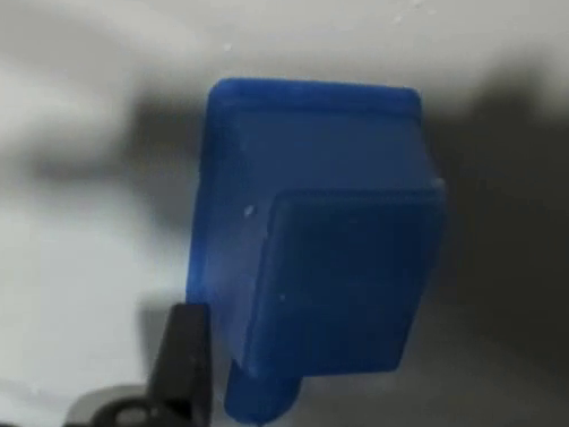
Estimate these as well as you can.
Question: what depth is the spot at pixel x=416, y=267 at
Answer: Approx. 0.200 meters

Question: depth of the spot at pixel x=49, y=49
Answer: Approx. 0.203 meters

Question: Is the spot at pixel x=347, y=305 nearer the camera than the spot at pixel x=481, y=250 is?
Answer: Yes

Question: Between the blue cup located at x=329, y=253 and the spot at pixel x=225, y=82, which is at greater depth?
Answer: The spot at pixel x=225, y=82

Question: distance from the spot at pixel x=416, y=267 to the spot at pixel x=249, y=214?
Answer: Approx. 0.043 meters

